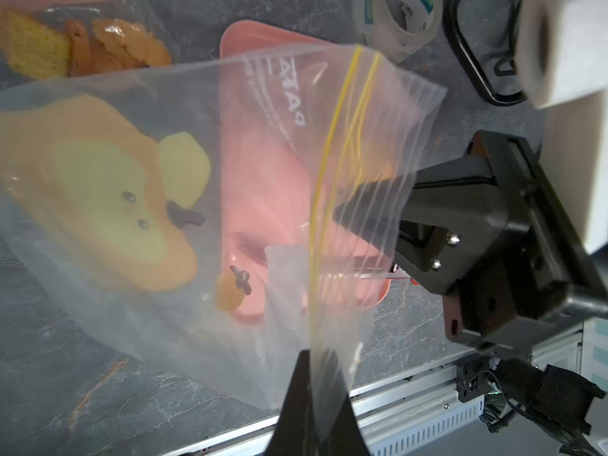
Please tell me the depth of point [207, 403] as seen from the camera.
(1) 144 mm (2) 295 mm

(2)

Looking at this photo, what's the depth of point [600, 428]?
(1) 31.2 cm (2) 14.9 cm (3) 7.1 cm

(1)

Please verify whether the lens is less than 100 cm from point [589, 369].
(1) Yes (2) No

(1)

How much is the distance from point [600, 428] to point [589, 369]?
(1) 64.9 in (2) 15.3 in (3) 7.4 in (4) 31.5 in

(2)

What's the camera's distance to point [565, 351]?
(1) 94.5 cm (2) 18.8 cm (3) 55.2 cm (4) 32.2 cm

(3)

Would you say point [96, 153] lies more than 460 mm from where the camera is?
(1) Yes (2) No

(2)

